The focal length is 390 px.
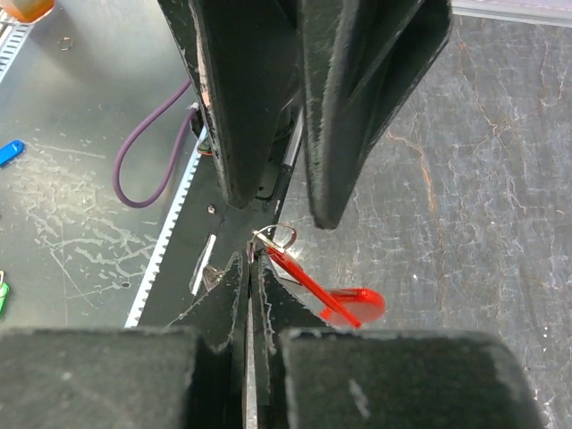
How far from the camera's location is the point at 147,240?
45.0 centimetres

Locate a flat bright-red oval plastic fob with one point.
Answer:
(330, 296)

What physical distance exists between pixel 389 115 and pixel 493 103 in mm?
432

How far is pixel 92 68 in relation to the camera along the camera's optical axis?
21.38 inches

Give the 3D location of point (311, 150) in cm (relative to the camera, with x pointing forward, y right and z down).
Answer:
(11.2, 0.7, -1.8)

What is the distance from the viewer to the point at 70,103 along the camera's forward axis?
52.4 centimetres

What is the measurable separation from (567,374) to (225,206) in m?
0.383

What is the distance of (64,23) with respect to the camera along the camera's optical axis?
0.576 metres

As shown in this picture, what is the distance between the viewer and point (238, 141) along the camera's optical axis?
0.434 ft

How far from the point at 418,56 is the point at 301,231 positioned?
1.070 feet

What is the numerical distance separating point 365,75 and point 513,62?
498 millimetres

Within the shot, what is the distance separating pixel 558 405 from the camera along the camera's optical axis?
0.379 meters

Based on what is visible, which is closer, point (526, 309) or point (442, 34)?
point (442, 34)

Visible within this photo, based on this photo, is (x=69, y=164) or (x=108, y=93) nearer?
(x=69, y=164)

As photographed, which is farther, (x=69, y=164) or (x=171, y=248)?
(x=69, y=164)

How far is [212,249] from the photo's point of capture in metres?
0.442

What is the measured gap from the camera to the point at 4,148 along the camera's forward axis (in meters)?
0.497

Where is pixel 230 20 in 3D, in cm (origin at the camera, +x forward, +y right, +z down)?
(12.0, -1.8, -6.1)
